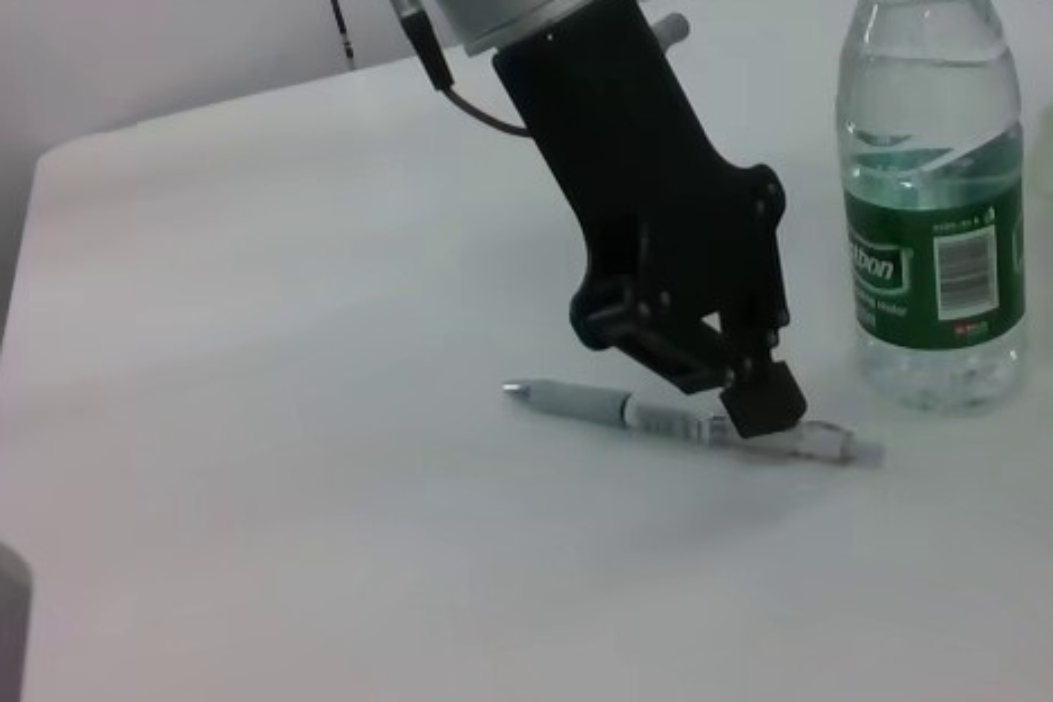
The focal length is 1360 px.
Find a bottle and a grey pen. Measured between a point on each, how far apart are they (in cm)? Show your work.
Bottle: pixel (930, 133), depth ≈ 42.0 cm
Grey pen: pixel (815, 442), depth ≈ 45.9 cm
Difference across the image ≈ 10.6 cm
Depth difference = 45.9 - 42.0 = 3.9 cm
Total distance = √(difference across the image² + depth difference²) = √(10.6² + 3.9²) = 11.3 cm
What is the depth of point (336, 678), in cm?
39.9
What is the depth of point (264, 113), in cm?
83.3
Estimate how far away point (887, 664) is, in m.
0.376
